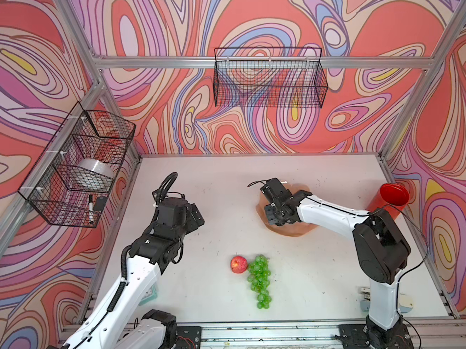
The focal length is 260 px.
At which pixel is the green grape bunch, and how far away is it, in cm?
(258, 269), 82.4 cm
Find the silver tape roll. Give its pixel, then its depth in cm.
(91, 175), 71.2 cm
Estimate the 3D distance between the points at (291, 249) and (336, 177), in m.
0.419
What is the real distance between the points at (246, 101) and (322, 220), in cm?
64.7
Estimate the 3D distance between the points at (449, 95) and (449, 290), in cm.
65.9
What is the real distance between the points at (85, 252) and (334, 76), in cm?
110.4
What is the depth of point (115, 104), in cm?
103.6
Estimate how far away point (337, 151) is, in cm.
127.9
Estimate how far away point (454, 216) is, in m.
0.848
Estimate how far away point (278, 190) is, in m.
0.759
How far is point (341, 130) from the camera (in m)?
1.198
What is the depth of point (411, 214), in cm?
108.8
